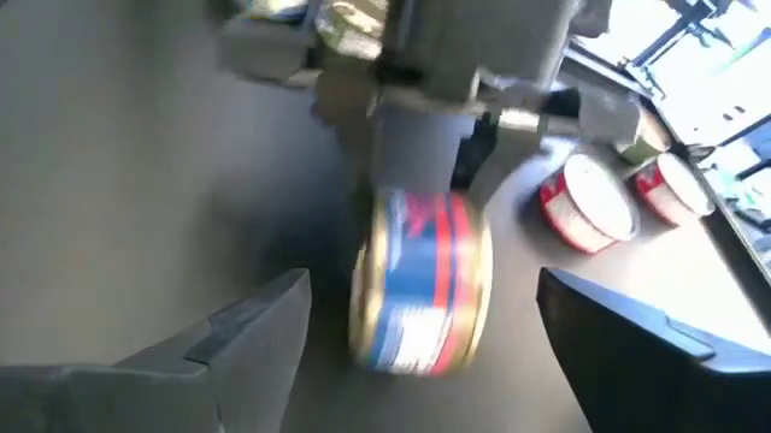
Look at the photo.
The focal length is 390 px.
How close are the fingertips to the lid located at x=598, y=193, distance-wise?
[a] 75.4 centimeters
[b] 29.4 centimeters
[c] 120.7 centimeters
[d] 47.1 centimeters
[b] 29.4 centimeters
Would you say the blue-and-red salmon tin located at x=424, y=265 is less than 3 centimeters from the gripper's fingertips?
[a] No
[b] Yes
[a] No
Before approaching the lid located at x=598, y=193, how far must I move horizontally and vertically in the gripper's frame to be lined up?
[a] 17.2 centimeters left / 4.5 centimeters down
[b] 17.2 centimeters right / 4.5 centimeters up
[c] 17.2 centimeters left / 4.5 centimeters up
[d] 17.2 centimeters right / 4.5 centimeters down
[d] 17.2 centimeters right / 4.5 centimeters down
